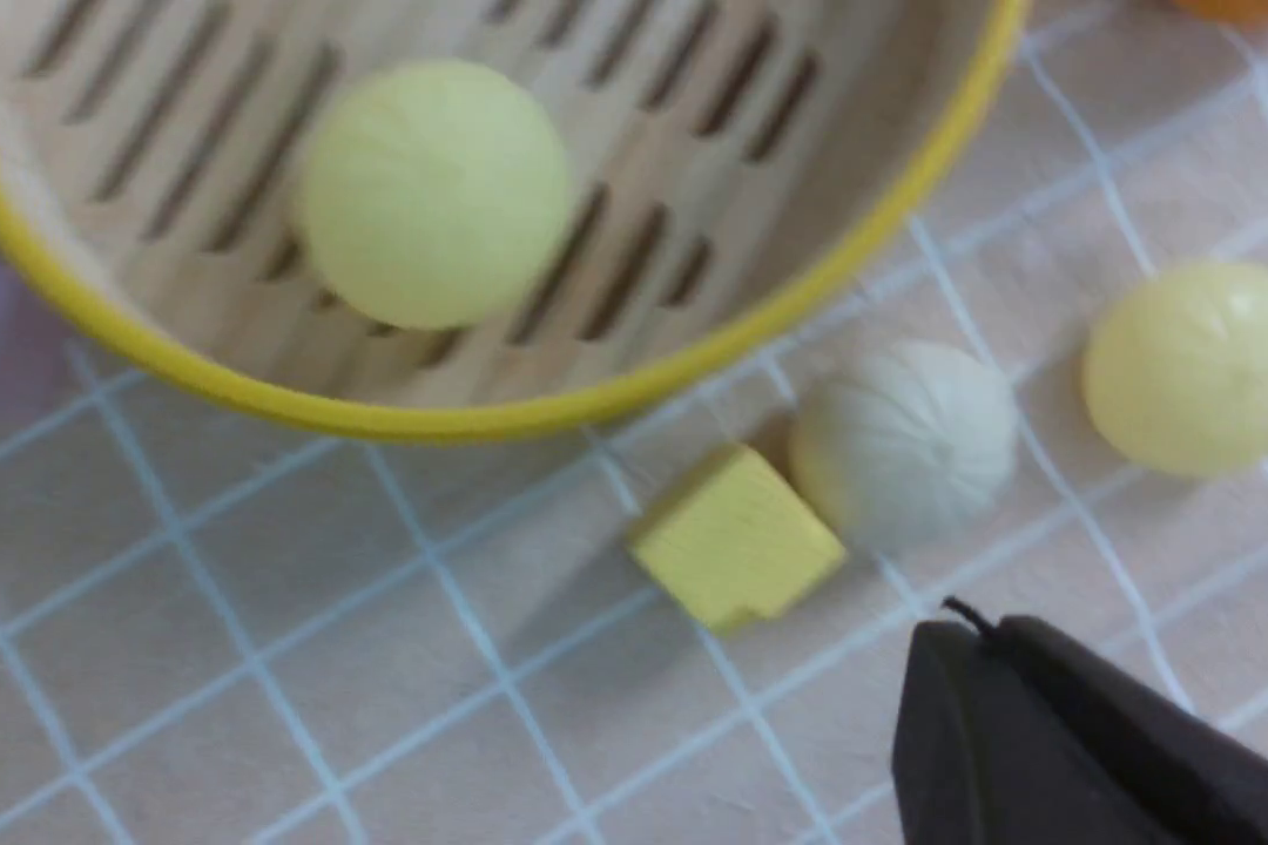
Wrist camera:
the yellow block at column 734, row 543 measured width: 36 millimetres.
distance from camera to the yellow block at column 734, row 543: 235 millimetres.
